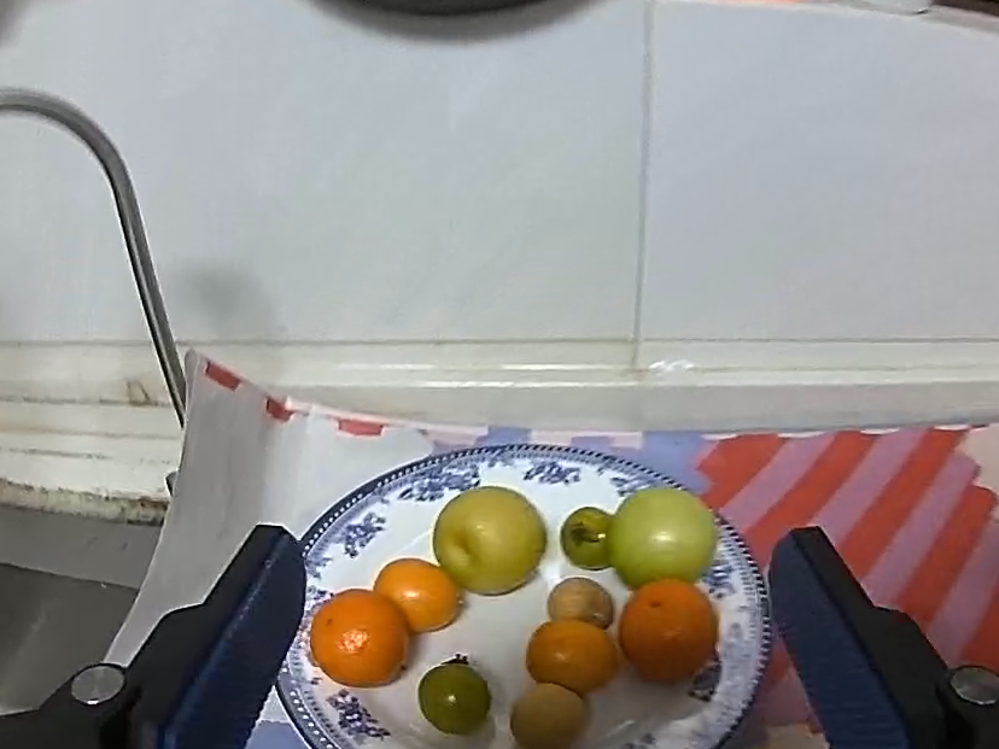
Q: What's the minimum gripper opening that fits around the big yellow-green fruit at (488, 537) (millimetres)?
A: 48mm
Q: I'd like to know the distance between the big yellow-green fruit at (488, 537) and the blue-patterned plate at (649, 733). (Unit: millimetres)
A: 107mm
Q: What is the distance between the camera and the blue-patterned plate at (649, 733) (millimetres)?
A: 253mm
